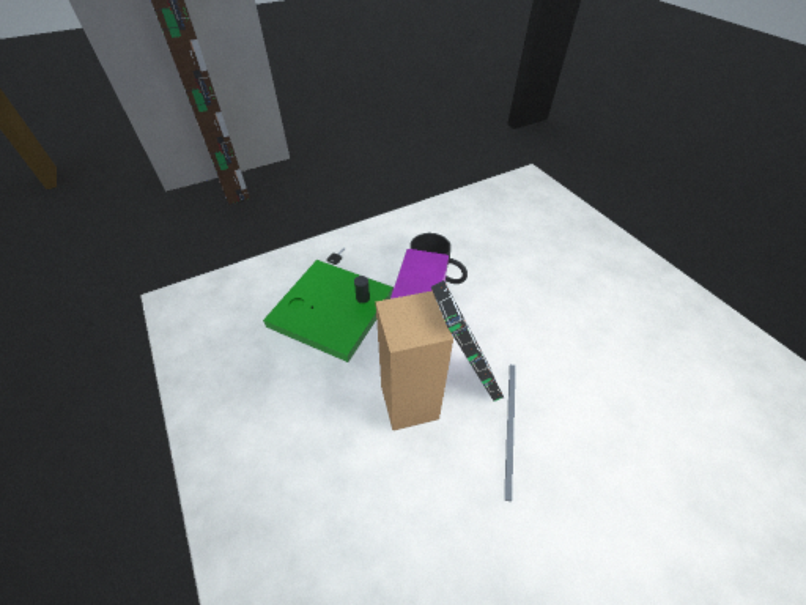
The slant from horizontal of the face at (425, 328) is 0°.
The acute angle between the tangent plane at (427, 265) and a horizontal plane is 0°.
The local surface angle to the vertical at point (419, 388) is 0°.
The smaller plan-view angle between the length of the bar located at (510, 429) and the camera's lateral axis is 79°.
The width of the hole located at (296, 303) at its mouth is 1.1 in.
